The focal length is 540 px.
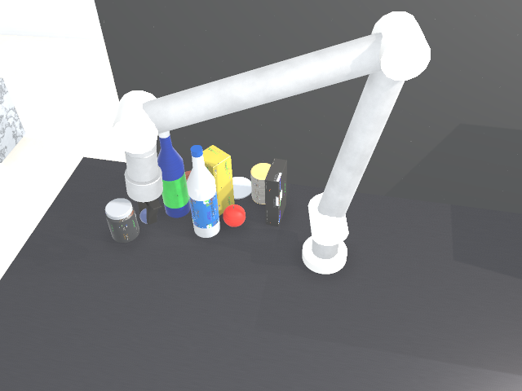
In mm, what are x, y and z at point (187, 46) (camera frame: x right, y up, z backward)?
(-249, 505, -1813)

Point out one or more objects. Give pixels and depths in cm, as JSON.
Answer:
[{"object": "coaster", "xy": [241, 187], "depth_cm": 168.1}]

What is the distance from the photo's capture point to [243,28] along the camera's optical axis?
1.723 meters

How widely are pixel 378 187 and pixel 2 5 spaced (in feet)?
10.861

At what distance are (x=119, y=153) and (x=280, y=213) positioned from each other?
1802 mm

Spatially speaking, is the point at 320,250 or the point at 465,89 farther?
the point at 465,89

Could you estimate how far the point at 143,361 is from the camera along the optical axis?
4.174 feet

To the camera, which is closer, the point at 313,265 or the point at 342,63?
the point at 342,63

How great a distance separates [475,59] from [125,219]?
114.2 cm

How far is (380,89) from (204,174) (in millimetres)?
533

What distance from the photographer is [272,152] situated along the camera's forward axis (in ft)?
6.780

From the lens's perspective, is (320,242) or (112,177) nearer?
(320,242)

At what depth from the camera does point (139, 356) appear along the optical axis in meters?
1.281

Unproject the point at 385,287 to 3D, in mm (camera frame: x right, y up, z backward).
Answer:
(326, -242, -1407)

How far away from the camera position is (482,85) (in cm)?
168.9

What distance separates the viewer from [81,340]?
1314mm

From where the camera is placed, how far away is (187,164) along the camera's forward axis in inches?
86.81

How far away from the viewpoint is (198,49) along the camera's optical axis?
1812 millimetres
